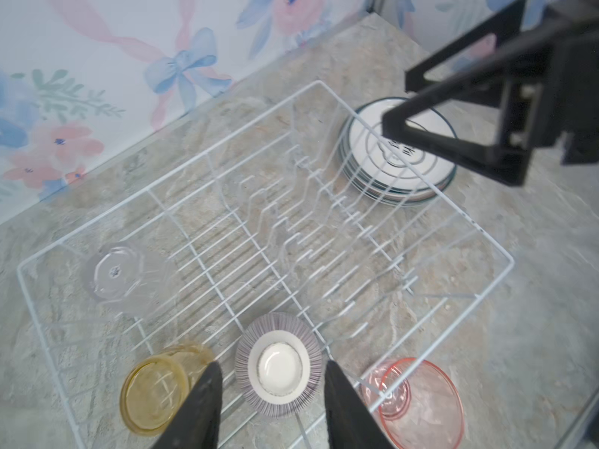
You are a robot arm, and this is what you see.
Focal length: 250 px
distance from camera to pixel x=108, y=90?
a: 15 inches
b: 23 inches
a: 15 inches
From the camera, how far is pixel x=528, y=200?
a: 19 inches
b: 9 inches
a: 19 inches
I want to know how far pixel x=405, y=402 is from the camera.
a: 21 inches
b: 13 inches
b: 13 inches
Distance between pixel x=374, y=313 and pixel x=108, y=237 please
a: 35 inches
b: 17 inches
c: 8 inches
b: 17 inches
What distance separates pixel x=405, y=402 from pixel x=528, y=200?
a: 7 inches
b: 1 inch
c: 3 inches
d: 15 inches
d: 15 inches
Guess how far pixel x=108, y=237 is from the lens.
a: 15 inches
b: 34 inches
c: 23 inches
d: 52 inches
a: 15 inches
